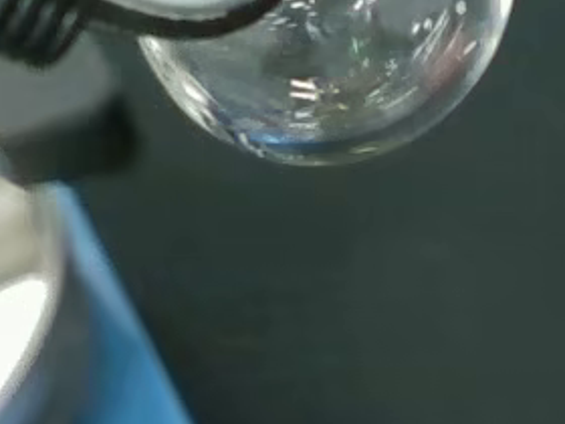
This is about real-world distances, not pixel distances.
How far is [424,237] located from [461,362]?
0.05 metres

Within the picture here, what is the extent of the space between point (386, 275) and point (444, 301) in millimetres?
20

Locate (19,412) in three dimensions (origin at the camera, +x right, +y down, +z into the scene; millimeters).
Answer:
(-53, 40, 245)

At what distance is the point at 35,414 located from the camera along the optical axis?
0.25m

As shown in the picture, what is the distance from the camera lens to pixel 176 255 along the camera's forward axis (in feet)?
1.27

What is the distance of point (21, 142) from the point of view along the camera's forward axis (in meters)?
0.25

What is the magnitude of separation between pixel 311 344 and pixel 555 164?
10.0 centimetres

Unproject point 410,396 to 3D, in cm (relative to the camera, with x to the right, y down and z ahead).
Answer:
(3.5, 5.0, 33.6)

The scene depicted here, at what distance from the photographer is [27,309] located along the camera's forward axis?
25.3 cm

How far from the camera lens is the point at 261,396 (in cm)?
34.3

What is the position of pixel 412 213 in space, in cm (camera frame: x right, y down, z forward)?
(4.0, 0.0, 38.5)

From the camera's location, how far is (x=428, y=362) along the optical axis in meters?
0.34

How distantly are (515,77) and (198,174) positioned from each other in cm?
11.2

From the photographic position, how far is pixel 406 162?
401mm

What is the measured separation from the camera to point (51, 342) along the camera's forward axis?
25.4 centimetres

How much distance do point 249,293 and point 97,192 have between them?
0.07 meters

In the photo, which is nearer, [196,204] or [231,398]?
[231,398]

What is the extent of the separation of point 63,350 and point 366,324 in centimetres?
12.1

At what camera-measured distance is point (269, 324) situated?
36.2cm
